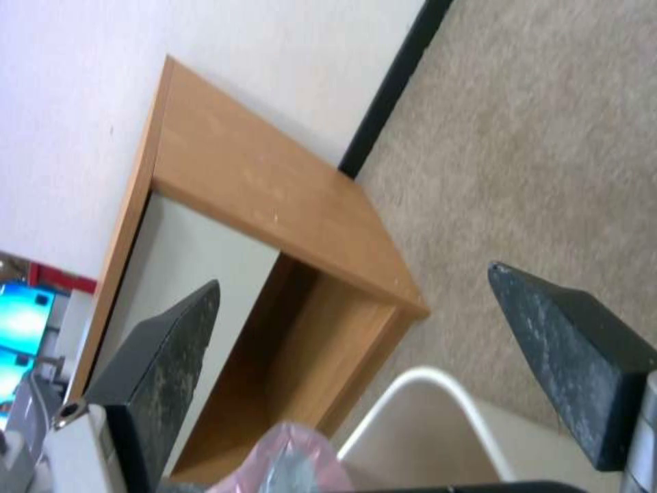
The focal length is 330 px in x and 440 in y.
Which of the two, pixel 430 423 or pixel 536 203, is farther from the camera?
pixel 536 203

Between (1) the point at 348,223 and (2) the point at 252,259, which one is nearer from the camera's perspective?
(2) the point at 252,259

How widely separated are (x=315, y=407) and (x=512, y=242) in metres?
0.395

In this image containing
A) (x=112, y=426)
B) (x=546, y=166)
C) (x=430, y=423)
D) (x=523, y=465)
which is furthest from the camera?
(x=546, y=166)

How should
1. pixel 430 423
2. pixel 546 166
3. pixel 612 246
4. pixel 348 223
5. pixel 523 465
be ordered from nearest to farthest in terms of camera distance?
pixel 523 465 < pixel 430 423 < pixel 612 246 < pixel 546 166 < pixel 348 223

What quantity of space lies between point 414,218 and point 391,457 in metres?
0.417

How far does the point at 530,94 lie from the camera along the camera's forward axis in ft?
1.687

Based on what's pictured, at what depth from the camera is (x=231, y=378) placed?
2.397ft

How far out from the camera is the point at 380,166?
2.483 ft

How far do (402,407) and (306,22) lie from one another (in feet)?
1.876

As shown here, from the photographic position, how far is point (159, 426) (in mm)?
82

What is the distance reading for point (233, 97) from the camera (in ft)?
2.136

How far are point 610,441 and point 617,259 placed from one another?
0.392 meters

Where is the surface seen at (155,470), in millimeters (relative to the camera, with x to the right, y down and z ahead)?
(-42, 40, 79)

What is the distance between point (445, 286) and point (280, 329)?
399 mm

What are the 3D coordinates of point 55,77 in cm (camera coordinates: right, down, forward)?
(-45.5, -21.2, 55.0)

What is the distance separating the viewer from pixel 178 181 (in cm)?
33.8

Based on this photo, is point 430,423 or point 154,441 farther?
point 430,423

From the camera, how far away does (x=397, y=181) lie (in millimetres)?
703

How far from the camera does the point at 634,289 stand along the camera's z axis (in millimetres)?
349

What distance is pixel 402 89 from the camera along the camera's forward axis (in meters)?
0.753

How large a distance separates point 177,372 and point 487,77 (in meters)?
0.640

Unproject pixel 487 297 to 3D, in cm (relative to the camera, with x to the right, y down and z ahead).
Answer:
(23.1, 5.5, 48.8)
